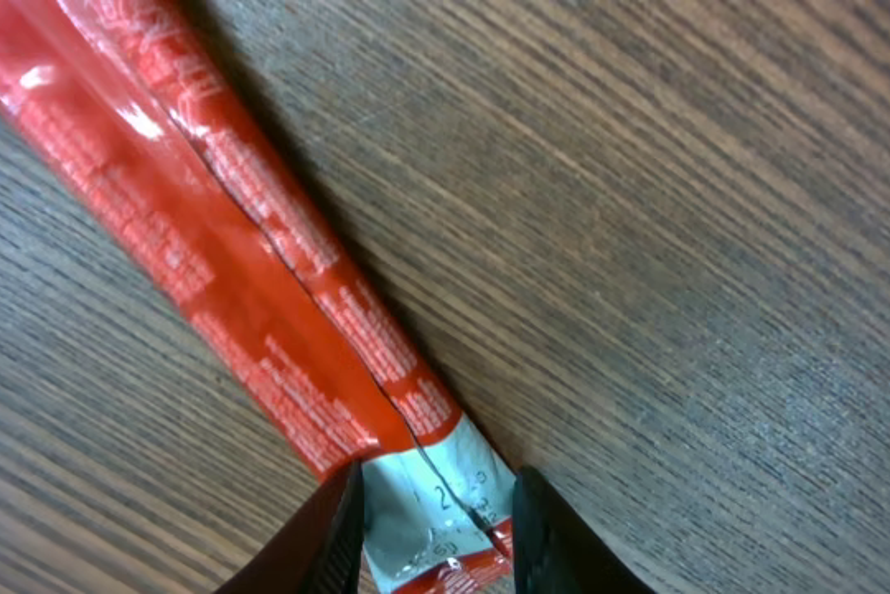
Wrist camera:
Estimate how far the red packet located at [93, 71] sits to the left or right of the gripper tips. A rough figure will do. 5cm to the left
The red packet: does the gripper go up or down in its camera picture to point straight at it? up
